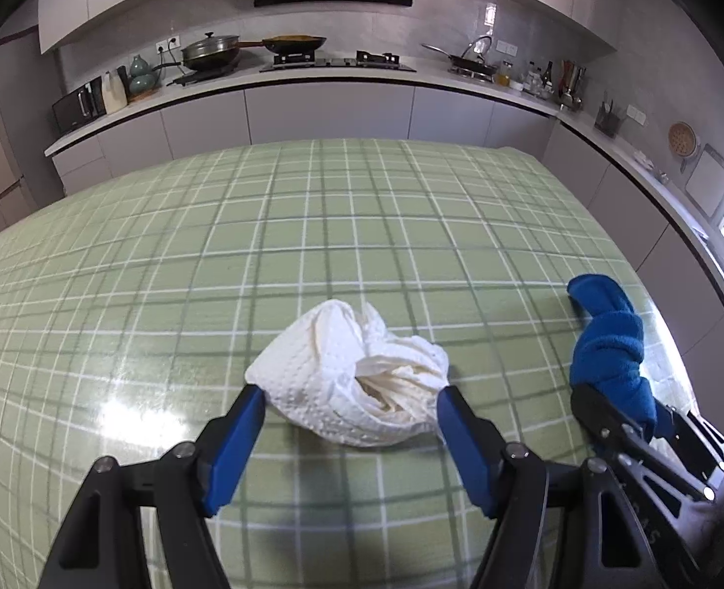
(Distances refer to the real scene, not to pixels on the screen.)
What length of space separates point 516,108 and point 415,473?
5.448 ft

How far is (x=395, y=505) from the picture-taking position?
4.03 inches

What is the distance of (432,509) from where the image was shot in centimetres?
10.1

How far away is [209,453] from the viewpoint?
6.7 cm

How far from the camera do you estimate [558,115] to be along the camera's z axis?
1.165 meters

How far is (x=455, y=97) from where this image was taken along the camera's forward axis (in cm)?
113.8

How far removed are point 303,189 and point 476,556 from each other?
275mm

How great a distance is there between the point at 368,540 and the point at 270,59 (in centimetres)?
188.6

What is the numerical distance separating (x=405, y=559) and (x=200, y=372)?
0.132m

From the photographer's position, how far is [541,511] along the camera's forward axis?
0.151 ft

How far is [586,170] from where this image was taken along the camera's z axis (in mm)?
1085

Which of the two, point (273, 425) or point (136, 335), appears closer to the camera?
point (273, 425)

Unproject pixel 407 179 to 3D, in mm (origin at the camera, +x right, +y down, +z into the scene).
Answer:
(43, -107, 264)

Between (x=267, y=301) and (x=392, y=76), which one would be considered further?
(x=392, y=76)

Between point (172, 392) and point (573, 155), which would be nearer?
point (172, 392)

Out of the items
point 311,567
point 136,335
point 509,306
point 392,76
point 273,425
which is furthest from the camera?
point 392,76

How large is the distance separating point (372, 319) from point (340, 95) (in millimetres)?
1303

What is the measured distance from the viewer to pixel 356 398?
0.342 ft

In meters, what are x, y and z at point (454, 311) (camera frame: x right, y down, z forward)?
(0.054, 0.009, 0.170)

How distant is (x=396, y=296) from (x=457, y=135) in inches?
57.58

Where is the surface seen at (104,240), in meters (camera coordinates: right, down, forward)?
(-0.235, -0.054, 0.197)

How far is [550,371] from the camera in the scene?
14.7 centimetres

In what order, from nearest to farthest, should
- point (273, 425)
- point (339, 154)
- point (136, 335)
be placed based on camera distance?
point (273, 425), point (136, 335), point (339, 154)
